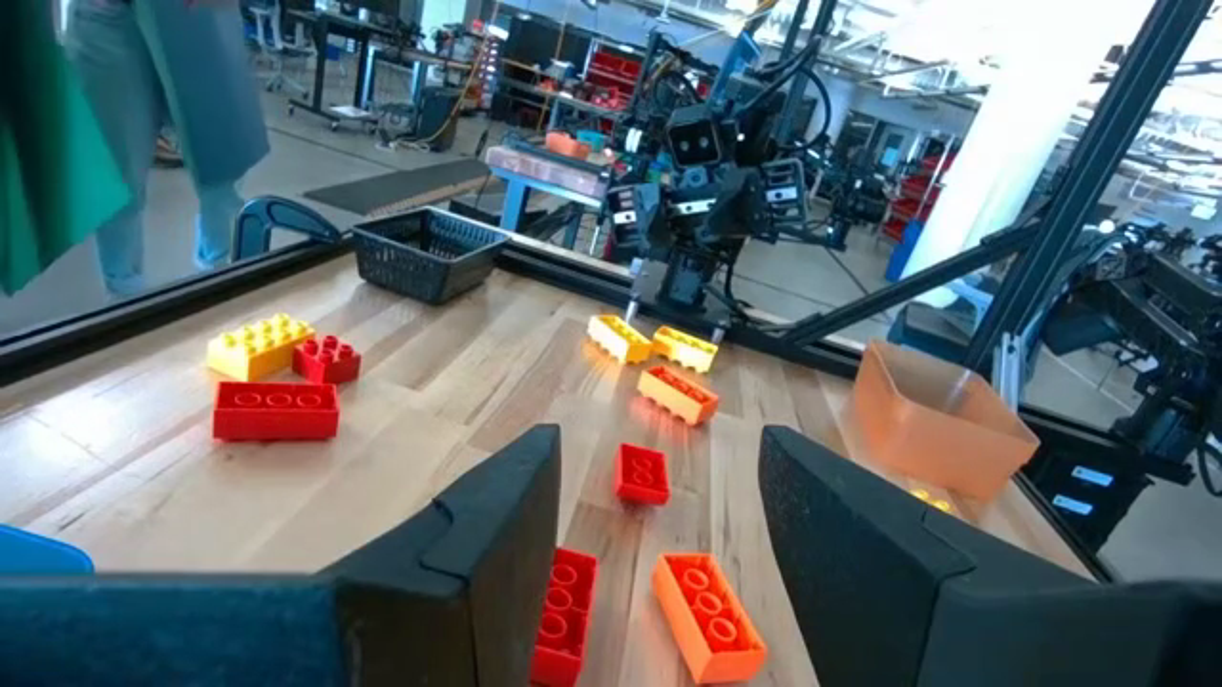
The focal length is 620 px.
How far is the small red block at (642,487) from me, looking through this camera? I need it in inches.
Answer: 15.5 inches
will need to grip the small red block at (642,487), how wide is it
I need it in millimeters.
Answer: 35 millimeters
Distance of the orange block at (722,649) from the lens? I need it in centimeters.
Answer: 28.8 centimeters
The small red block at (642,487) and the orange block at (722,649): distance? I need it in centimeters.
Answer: 12.4 centimeters
